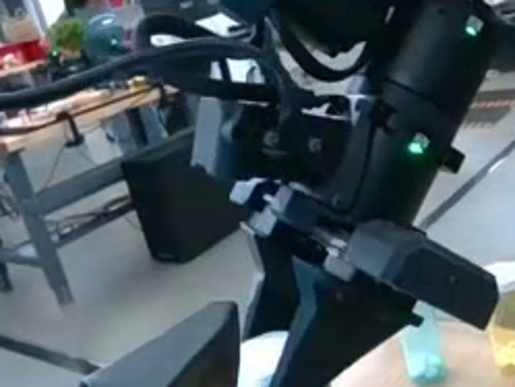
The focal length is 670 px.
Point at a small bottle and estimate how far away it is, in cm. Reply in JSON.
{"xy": [513, 315], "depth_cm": 39.5}
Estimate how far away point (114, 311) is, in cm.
302.8
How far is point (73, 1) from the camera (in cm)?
385.5
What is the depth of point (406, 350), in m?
0.416
